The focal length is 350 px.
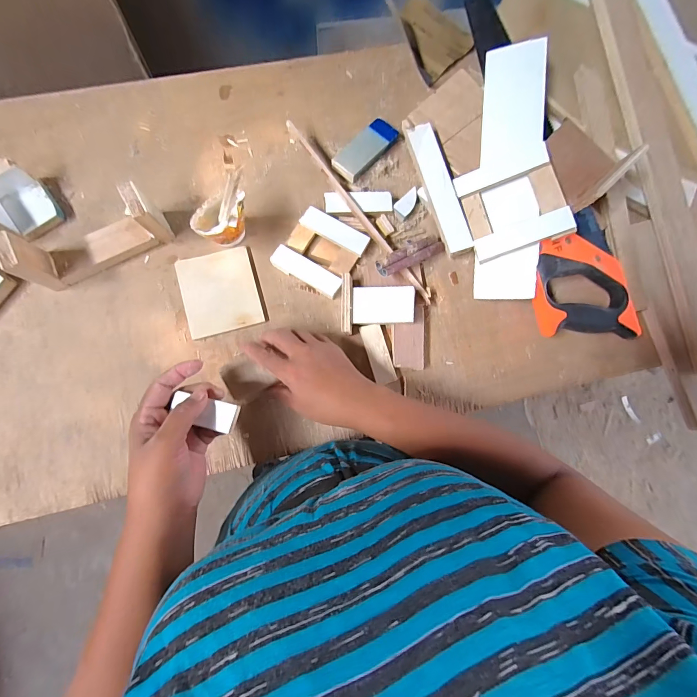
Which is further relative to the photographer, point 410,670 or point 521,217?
point 521,217

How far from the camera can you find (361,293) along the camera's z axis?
1.447ft

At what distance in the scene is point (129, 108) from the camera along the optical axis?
0.465 metres

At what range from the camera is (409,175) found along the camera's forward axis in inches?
18.79

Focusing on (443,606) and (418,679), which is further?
(443,606)

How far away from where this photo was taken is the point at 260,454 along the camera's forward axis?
42.2 centimetres

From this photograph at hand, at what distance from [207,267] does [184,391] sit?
0.575ft

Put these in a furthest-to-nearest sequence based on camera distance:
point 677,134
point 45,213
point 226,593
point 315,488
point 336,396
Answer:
point 677,134, point 45,213, point 336,396, point 315,488, point 226,593

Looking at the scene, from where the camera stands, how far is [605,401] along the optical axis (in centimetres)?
129.8

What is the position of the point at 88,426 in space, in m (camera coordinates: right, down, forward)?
(-0.302, 0.091, 0.408)

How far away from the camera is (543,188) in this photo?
1.383ft

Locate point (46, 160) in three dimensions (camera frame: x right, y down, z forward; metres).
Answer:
(-0.380, -0.238, 0.444)

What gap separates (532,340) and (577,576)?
0.332m

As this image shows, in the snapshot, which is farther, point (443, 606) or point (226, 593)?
point (226, 593)

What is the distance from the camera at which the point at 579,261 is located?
43.4 centimetres

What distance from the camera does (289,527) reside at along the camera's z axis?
0.815ft

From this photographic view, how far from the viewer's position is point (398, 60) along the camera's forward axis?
499 mm

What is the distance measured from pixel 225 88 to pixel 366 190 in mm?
237

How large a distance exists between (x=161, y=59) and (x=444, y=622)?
993mm

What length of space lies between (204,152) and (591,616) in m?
0.574

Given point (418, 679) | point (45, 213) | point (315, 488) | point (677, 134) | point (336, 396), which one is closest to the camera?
point (418, 679)

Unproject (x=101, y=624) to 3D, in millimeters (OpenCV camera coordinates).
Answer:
(-195, 217, 277)

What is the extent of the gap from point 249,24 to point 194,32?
111 millimetres
